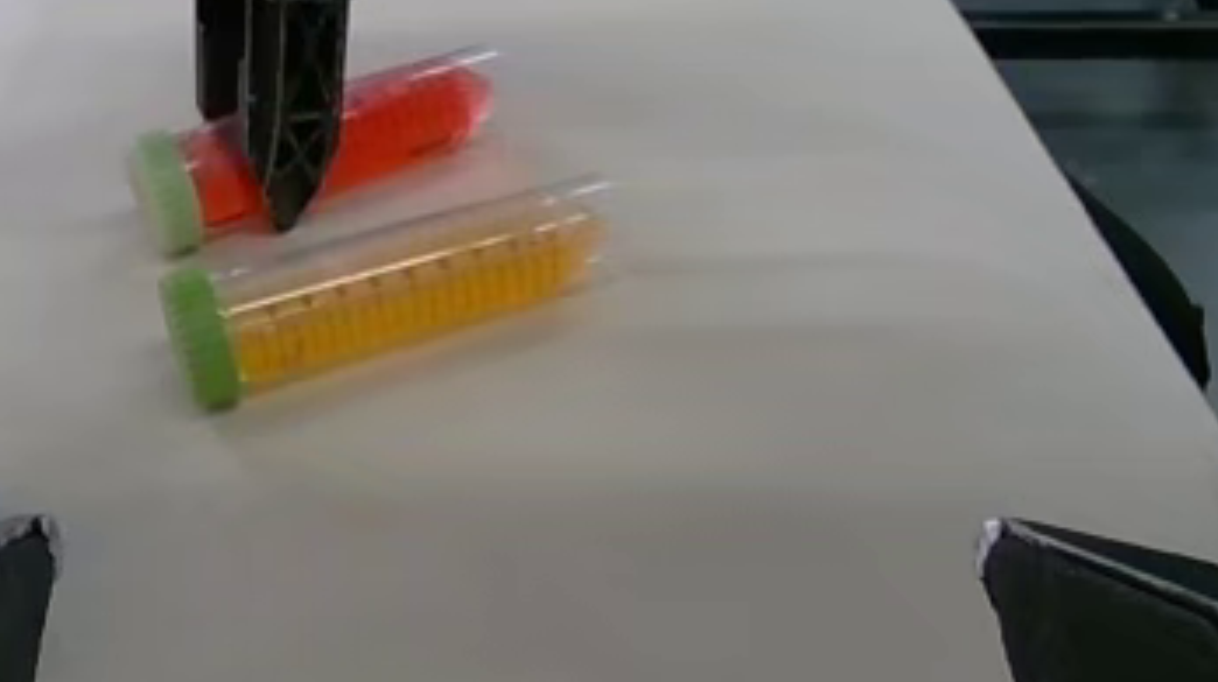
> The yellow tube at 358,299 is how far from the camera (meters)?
0.355 m
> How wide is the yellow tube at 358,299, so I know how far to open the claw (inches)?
1.2 in
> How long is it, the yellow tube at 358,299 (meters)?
0.117 m
